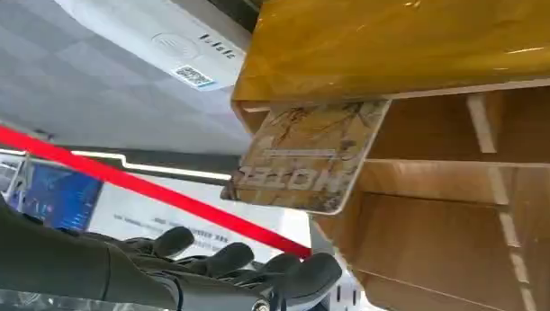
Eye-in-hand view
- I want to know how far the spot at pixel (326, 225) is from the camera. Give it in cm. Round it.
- 24 cm
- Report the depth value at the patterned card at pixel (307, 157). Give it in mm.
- 141 mm
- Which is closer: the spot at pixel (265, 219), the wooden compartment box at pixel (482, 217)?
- The wooden compartment box at pixel (482, 217)
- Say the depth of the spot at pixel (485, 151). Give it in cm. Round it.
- 14 cm
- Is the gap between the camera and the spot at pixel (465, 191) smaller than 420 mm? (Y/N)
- Y
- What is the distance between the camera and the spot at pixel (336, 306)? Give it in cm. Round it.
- 124 cm
